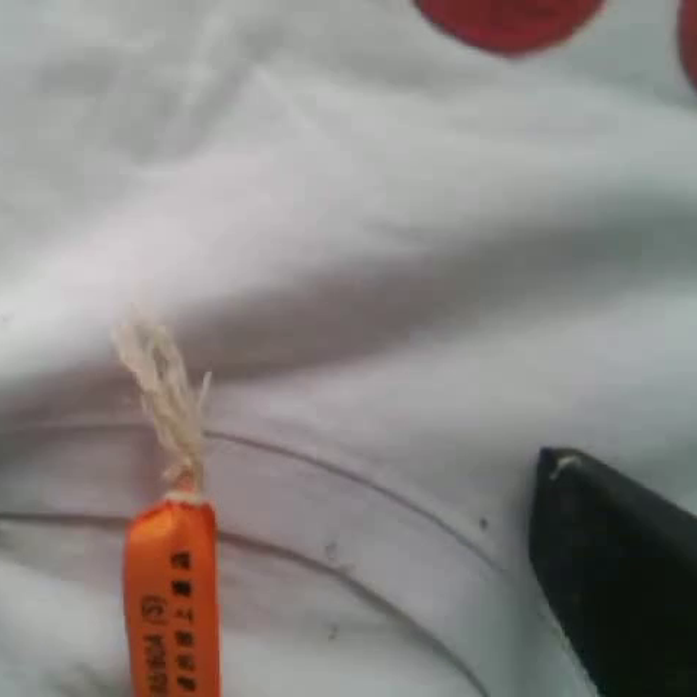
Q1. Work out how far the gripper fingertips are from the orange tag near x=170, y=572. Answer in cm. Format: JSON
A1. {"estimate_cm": 1.9}

